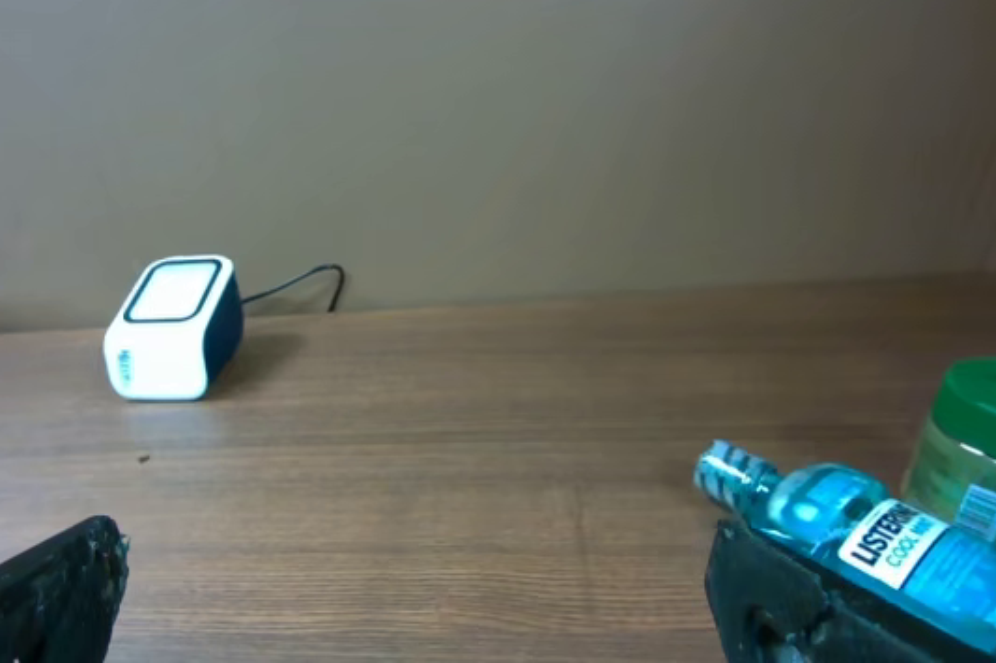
the mouthwash bottle at pixel <843, 523> forward separation from the fingertips along the tool axis: 5.5 inches
the scanner at pixel <170, 327> forward separation from the fingertips along the tool axis: 14.6 inches
left or right from the jaws to the scanner at pixel <170, 327>: left
side shift to align with the mouthwash bottle at pixel <843, 523>: right 7.6 inches
